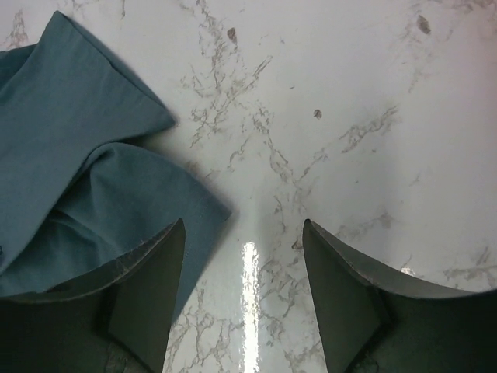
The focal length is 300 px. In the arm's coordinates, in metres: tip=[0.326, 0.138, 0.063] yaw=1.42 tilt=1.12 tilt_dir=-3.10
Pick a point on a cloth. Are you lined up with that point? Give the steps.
Cloth: pixel (85, 196)
Where the gripper would land if it went straight down: (272, 235)
Gap right in the picture ≈ -0.129 m
Gap up in the picture ≈ 0.030 m
Picture right, in the arm's axes = (cos(yaw), sin(yaw)) = (cos(1.42), sin(1.42)) = (0.150, 0.989)
Picture up, in the arm's axes = (-sin(yaw), cos(yaw)) = (-0.989, 0.150)
Move = gap right × picture right + gap up × picture up = -0.129 × (0.150, 0.989) + 0.030 × (-0.989, 0.150) = (-0.049, -0.123) m
New position = tip + move = (0.326, 0.138) + (-0.049, -0.123) = (0.277, 0.015) m
Length of the move = √((-0.049)² + (-0.123)²) = 0.132 m
Lined up (within 0.02 m)? 0.132 ≥ 0.02, so no
